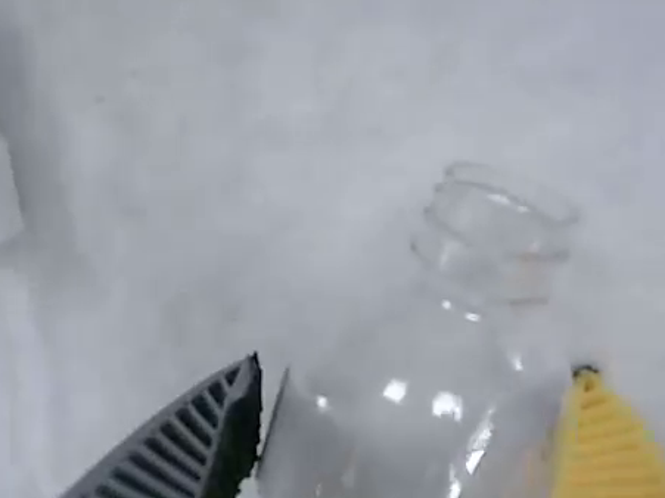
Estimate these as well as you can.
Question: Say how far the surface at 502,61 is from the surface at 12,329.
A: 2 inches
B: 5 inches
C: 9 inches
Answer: B: 5 inches

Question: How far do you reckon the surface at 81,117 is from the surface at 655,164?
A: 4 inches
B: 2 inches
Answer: A: 4 inches

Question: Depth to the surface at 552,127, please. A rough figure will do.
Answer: 4 inches

